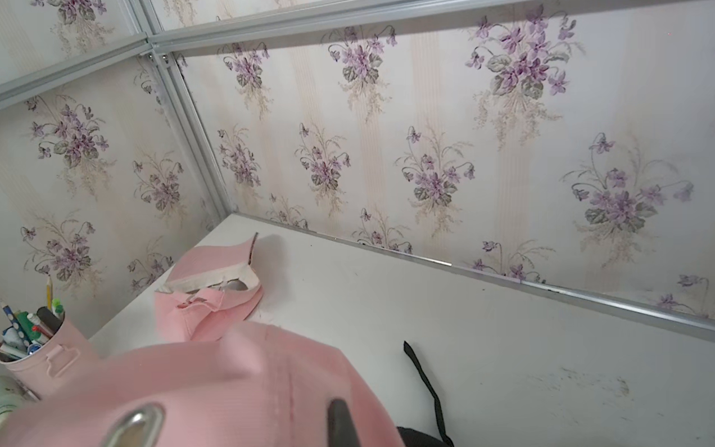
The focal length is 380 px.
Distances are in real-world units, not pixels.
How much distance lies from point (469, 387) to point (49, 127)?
29.69 inches

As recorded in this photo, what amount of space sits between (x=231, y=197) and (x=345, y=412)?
2.842 ft

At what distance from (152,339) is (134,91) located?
448 millimetres

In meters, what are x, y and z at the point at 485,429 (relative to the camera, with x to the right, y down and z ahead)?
(0.137, 0.210, 0.446)

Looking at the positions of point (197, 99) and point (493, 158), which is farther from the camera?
point (197, 99)

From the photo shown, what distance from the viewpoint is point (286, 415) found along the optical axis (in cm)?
7.6

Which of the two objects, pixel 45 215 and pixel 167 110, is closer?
pixel 45 215

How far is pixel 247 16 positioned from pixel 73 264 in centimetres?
53.3

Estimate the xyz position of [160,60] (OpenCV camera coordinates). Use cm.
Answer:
(-39.8, -30.6, 70.6)

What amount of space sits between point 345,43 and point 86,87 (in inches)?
19.03

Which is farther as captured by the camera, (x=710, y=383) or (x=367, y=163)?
(x=367, y=163)

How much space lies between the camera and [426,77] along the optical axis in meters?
0.53

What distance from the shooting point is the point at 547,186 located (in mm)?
538

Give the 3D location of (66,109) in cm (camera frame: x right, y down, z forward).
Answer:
(-51.7, -18.8, 60.8)

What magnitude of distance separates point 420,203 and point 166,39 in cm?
55.7

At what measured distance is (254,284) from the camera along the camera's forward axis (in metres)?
0.61

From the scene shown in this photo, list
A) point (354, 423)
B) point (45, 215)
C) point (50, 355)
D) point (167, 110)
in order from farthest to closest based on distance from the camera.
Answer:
point (167, 110), point (45, 215), point (50, 355), point (354, 423)

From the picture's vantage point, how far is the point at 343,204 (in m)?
0.73

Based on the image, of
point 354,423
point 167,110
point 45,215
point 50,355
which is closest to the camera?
point 354,423

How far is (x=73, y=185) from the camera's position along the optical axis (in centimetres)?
64.1

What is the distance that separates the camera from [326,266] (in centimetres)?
69.4

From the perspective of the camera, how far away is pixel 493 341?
0.53m

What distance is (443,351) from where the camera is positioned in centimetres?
52.6
